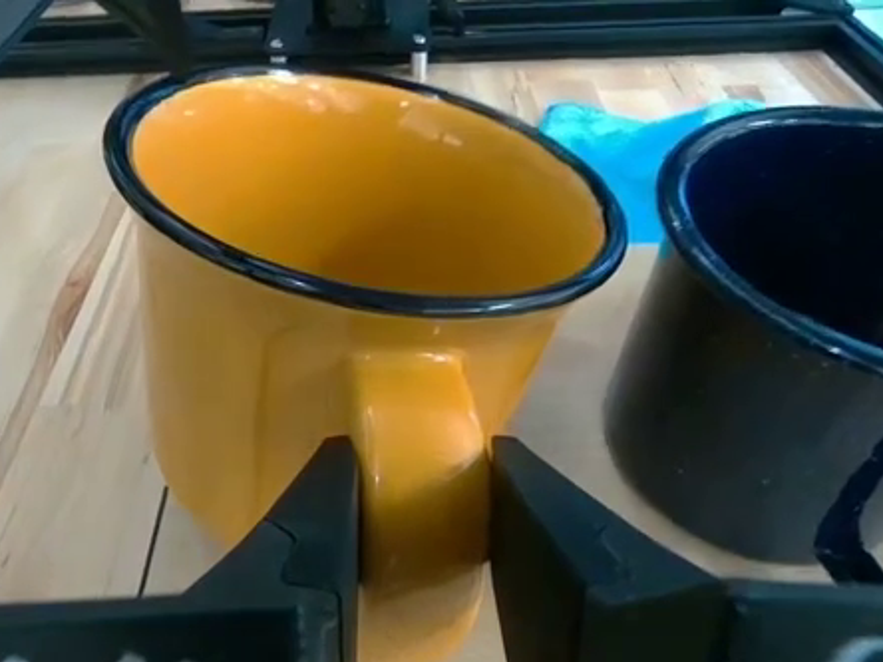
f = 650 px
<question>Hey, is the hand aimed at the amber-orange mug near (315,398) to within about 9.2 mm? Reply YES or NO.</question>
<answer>NO.</answer>
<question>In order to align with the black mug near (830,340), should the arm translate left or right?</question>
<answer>The answer is right.</answer>
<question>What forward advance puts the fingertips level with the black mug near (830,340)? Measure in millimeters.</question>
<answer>Around 24 mm forward.</answer>
